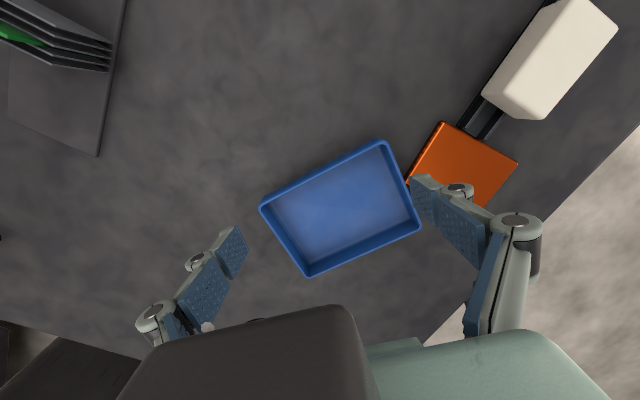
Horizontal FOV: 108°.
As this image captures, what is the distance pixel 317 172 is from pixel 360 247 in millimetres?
116

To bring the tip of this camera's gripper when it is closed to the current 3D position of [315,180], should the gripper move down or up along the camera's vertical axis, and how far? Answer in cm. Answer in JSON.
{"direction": "up", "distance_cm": 3.7}

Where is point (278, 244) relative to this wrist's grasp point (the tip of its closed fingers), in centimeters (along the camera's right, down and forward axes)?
(-5.9, 4.7, 14.4)

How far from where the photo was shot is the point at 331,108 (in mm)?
253

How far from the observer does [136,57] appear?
0.761ft

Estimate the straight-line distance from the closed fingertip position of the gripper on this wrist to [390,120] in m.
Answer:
0.153

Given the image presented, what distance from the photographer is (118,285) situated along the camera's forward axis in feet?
1.107

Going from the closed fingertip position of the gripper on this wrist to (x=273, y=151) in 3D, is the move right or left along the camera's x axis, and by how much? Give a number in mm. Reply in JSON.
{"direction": "left", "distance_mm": 57}

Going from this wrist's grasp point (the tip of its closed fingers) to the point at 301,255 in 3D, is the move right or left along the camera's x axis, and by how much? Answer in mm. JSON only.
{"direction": "left", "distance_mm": 28}

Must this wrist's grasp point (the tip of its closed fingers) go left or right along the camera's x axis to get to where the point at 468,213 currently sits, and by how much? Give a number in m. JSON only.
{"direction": "right", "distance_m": 0.064}

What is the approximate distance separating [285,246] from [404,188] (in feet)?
0.504

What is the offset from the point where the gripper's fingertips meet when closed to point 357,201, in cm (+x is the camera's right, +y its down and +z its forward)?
(4.4, -1.1, 11.8)

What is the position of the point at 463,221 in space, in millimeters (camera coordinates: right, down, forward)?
(64, 10, 103)

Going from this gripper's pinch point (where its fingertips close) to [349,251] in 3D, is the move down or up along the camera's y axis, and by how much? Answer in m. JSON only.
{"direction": "down", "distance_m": 0.054}

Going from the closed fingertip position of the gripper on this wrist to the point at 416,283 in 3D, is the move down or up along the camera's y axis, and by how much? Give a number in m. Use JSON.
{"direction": "down", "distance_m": 0.110}

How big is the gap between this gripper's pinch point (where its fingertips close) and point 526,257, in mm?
113

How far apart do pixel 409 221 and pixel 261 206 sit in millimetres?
184

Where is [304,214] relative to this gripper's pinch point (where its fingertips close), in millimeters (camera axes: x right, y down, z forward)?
(-23, 5, 124)

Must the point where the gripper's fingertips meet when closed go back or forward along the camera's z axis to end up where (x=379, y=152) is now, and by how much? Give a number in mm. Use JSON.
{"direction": "forward", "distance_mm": 96}

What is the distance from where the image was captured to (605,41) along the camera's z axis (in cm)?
18.6
